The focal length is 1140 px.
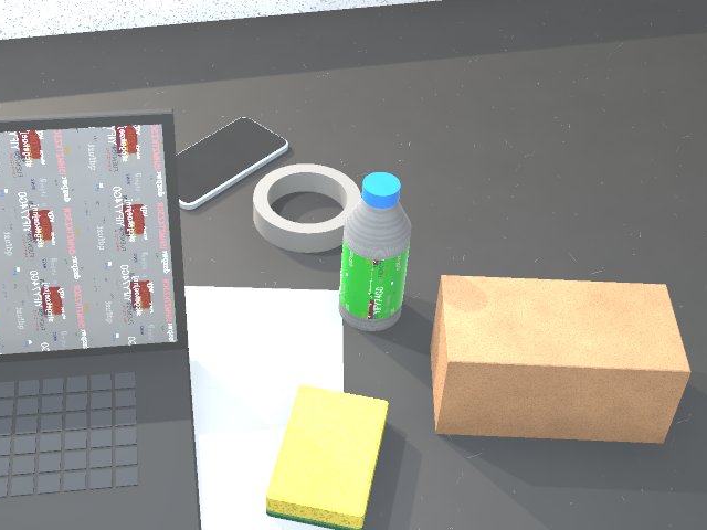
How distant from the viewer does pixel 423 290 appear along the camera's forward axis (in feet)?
3.359

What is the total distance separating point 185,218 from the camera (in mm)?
1078

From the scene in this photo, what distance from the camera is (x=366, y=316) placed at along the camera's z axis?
971 millimetres

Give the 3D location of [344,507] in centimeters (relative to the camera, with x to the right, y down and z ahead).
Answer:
(-0.7, 17.5, 81.9)

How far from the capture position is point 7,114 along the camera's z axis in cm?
118.2

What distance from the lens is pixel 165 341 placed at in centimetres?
93.1

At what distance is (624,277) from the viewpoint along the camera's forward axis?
3.450ft

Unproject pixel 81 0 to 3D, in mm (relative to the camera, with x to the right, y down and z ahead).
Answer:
(-308, -299, 1277)

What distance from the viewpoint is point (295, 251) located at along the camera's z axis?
1052mm

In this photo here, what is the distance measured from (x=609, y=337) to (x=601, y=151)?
0.366 metres

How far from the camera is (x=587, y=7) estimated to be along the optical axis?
1404 mm

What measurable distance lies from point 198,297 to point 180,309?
8.3cm

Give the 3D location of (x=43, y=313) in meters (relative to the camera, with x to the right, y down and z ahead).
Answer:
(-0.247, 0.038, 0.897)

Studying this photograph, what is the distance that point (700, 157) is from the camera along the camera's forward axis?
1192 millimetres

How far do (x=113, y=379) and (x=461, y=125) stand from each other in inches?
19.39
